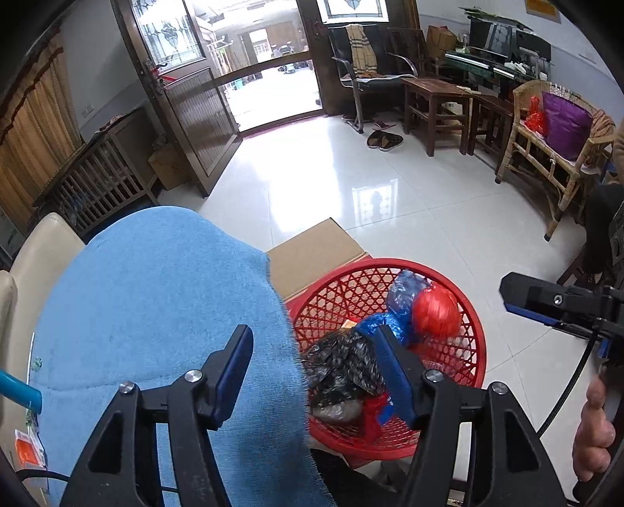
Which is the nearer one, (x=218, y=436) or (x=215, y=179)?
(x=218, y=436)

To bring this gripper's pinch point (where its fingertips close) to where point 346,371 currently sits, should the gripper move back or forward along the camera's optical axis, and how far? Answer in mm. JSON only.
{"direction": "forward", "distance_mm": 115}

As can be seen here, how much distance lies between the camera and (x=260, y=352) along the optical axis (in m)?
0.22

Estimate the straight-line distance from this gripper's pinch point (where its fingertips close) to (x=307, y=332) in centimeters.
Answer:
18.5

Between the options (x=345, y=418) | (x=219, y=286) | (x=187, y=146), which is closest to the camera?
(x=345, y=418)

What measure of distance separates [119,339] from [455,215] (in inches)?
51.77

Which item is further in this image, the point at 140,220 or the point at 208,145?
the point at 208,145

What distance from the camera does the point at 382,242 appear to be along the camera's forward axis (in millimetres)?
1021

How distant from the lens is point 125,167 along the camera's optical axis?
1352mm

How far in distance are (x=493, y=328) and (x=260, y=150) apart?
2014 millimetres

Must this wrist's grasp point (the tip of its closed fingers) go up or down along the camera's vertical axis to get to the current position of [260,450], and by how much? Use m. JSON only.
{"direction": "down", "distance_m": 0.122}

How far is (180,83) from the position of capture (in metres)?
1.07

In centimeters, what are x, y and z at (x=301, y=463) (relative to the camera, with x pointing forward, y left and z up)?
(15.9, 0.9, -17.1)

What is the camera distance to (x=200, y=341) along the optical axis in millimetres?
233

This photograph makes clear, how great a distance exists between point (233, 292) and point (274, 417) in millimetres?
145

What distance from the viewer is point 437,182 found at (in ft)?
3.91

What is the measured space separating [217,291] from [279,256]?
0.751ft

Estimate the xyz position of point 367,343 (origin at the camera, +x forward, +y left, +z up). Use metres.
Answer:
(0.260, -0.064, -0.086)

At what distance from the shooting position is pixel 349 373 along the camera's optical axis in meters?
0.24

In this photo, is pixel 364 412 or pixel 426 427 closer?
pixel 426 427

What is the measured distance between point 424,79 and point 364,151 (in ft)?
2.63

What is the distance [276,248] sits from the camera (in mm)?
502

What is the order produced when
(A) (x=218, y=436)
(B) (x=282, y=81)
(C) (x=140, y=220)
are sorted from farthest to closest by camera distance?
(B) (x=282, y=81)
(C) (x=140, y=220)
(A) (x=218, y=436)

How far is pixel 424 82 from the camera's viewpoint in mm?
1150

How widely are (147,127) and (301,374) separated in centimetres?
243.2

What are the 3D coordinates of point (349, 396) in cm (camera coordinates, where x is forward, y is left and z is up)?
(23.4, -4.2, -14.1)

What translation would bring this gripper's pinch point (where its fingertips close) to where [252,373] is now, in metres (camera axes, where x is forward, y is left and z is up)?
(0.074, 0.054, -0.063)
